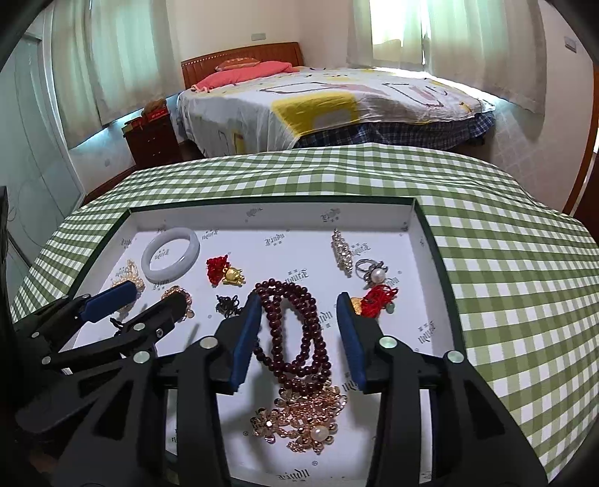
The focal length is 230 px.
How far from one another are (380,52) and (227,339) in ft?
6.61

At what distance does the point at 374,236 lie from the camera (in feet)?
0.67

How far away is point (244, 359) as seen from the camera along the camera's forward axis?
0.08 m

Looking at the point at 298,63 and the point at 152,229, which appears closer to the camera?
the point at 152,229

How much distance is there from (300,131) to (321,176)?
24.1 centimetres

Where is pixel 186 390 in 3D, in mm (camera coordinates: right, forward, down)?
(-33, 51, 43)

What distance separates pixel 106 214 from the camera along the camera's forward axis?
0.32 m

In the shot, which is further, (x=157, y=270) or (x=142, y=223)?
(x=142, y=223)

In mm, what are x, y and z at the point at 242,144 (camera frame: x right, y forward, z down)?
(-166, 614, -283)

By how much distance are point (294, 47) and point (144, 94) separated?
5.738 feet

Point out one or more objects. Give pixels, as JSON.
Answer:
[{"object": "dark red bead strand", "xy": [296, 330]}]

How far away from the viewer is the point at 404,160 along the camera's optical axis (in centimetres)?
35.1

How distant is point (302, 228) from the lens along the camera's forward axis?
221 mm

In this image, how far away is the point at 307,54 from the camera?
200.9 centimetres

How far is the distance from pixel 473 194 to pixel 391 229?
14.9 cm

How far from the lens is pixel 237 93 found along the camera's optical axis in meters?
0.62

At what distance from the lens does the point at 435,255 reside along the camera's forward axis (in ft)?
0.47

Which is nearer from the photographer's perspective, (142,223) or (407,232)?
(407,232)
